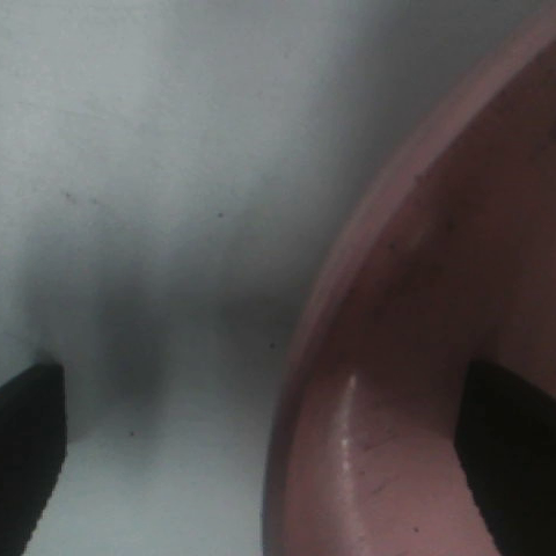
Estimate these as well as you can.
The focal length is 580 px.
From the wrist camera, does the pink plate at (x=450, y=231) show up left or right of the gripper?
right
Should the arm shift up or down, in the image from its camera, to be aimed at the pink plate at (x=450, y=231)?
up
